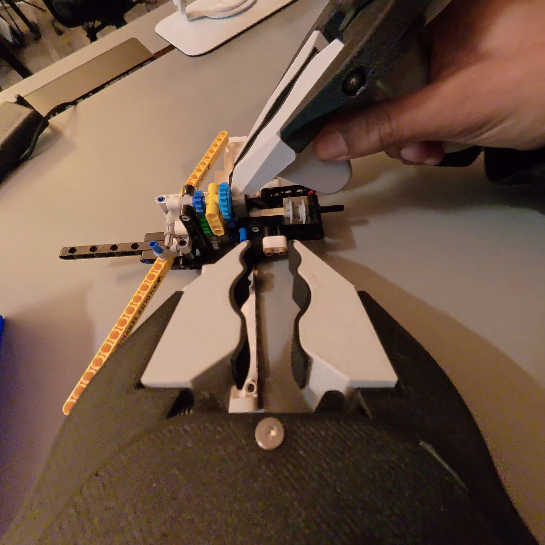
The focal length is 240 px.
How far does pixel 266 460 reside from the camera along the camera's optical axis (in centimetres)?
4.7

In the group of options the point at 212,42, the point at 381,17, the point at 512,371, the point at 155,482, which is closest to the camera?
the point at 155,482

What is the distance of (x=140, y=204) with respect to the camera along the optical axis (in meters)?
0.24

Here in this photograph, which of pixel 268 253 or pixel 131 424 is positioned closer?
pixel 131 424

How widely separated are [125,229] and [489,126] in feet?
0.87

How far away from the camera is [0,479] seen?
0.528 feet

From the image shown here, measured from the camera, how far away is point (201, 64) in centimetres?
32.7

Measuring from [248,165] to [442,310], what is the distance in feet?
0.48

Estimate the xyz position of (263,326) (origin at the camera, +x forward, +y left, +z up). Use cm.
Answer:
(16.8, 0.6, -3.7)

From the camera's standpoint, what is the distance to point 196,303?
3.50 inches

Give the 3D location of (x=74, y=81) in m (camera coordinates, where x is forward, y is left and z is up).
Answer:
(0.379, 0.311, 0.300)

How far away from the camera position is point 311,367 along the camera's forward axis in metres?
0.07

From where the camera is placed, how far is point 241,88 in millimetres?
286

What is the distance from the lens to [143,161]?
26.6 cm

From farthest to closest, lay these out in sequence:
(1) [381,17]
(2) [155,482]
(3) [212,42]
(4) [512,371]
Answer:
(3) [212,42], (4) [512,371], (1) [381,17], (2) [155,482]

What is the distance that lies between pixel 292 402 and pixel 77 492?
0.12 metres

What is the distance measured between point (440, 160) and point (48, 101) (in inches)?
20.97

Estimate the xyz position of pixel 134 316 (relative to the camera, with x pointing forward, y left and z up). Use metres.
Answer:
(0.152, 0.085, -0.027)

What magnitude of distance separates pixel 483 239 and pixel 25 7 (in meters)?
5.33

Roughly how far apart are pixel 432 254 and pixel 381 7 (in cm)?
13.6

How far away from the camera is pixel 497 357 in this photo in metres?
0.14

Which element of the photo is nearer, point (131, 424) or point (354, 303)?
point (131, 424)

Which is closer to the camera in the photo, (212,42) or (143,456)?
(143,456)
